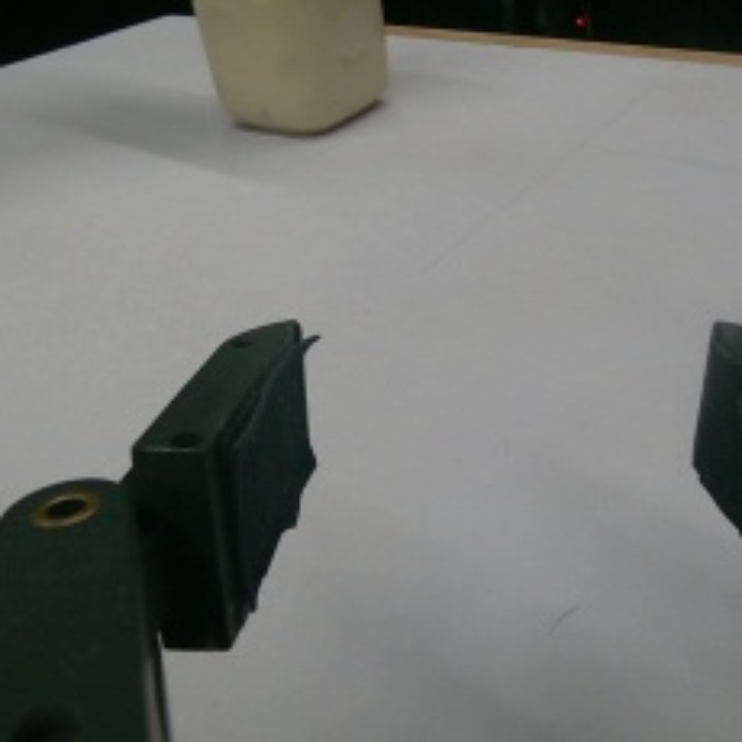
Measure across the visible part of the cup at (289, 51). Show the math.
Real size ≈ 9.5 cm
Edge pixels: (208, 51), (385, 51)
Size in the image = 385 − 208 = 177 px
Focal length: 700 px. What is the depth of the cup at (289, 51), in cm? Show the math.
Distance from the camera = focal length × real size / size in the image = 700 × 9.5 / 177 = 37.6 cm
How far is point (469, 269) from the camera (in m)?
0.258
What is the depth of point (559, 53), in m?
0.475
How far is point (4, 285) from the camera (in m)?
0.277
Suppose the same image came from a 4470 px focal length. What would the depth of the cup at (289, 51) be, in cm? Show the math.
Distance from the camera = focal length × real size / size in the image = 4470 × 9.5 / 177 = 239.9 cm
